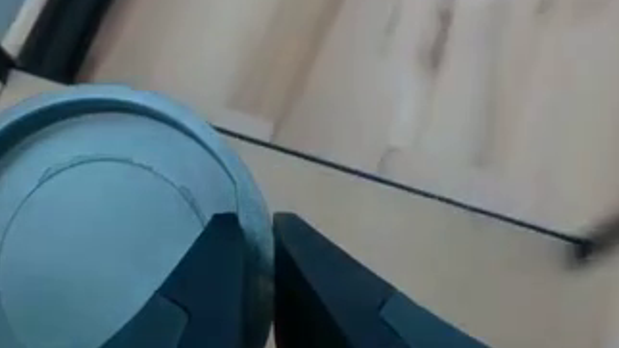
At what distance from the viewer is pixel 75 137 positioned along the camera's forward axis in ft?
0.38

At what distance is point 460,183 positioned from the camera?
0.809 feet

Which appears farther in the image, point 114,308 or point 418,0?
point 418,0

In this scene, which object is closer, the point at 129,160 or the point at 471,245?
the point at 129,160

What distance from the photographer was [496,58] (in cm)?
26.0

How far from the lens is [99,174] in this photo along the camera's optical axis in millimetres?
115

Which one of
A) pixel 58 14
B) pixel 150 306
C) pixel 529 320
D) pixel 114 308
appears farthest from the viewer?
pixel 58 14

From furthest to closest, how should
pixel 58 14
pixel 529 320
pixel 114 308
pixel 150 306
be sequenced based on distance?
1. pixel 58 14
2. pixel 529 320
3. pixel 114 308
4. pixel 150 306

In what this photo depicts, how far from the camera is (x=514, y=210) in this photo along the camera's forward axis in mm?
242

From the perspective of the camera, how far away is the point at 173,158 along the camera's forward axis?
0.11m

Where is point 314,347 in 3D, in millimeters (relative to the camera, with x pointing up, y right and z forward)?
(-20, 0, 77)

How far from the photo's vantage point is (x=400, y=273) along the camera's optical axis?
193mm

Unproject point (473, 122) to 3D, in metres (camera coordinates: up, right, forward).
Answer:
(0.020, 0.061, 0.253)

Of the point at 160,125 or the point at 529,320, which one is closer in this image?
the point at 160,125

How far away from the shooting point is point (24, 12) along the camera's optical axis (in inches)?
10.62

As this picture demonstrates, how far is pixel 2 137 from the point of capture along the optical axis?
11.5 cm

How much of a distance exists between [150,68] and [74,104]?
0.518 feet

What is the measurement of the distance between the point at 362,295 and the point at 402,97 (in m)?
0.19

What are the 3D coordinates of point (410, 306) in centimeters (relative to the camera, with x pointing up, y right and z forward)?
(-1.5, 1.1, 7.6)

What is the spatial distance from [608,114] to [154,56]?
0.18m

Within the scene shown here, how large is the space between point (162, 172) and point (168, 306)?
0.154 feet

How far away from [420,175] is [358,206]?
0.182ft

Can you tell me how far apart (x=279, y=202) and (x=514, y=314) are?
73mm
